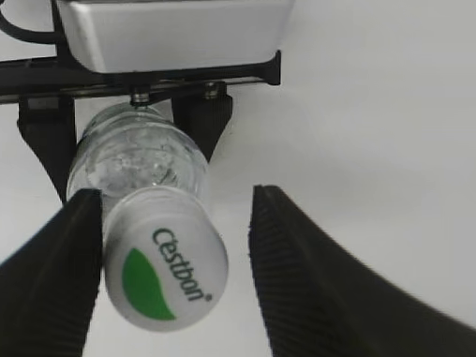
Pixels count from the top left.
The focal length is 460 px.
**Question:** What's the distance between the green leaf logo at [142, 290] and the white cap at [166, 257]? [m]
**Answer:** 0.010m

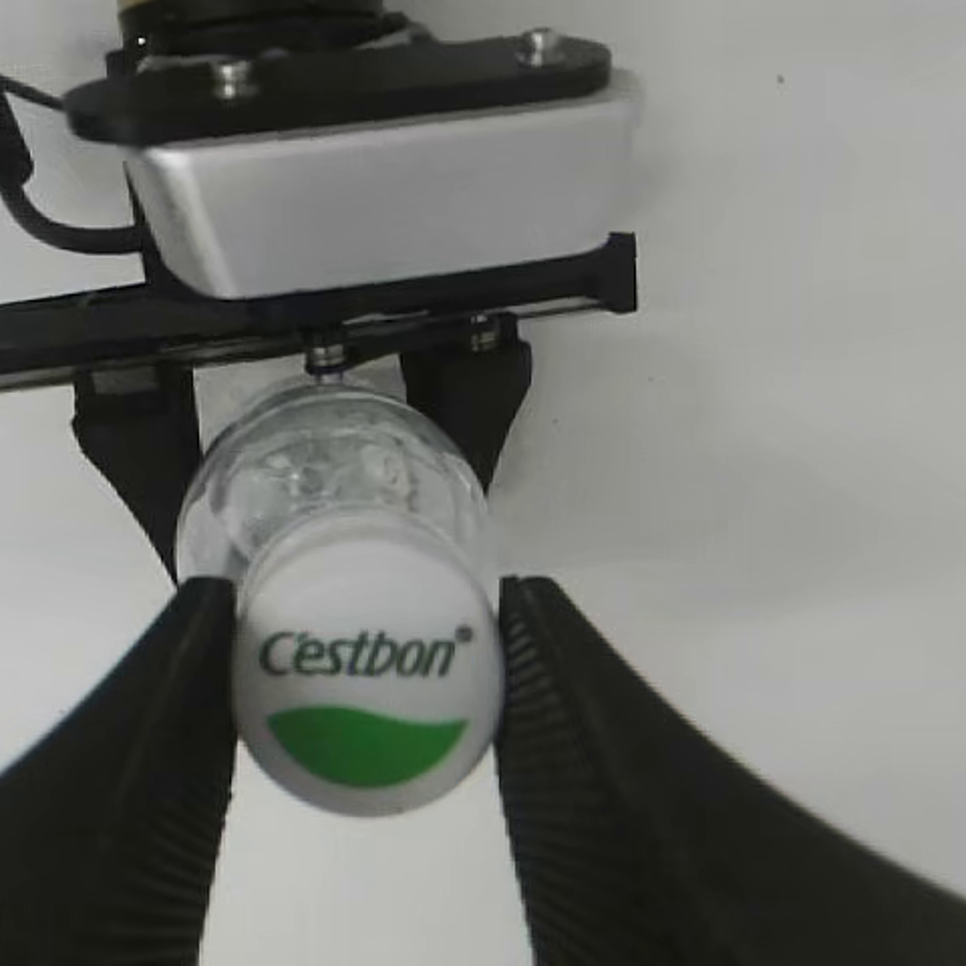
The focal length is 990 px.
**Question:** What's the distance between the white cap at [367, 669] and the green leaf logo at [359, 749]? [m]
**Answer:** 0.009m

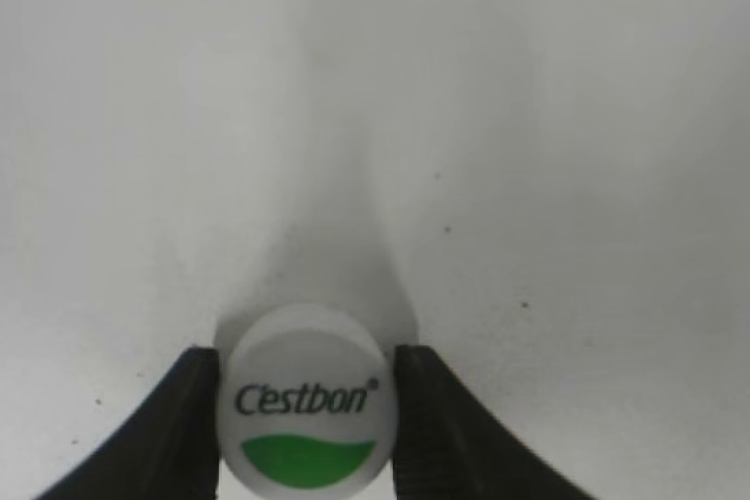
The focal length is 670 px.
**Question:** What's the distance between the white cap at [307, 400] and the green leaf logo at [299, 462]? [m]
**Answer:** 0.010m

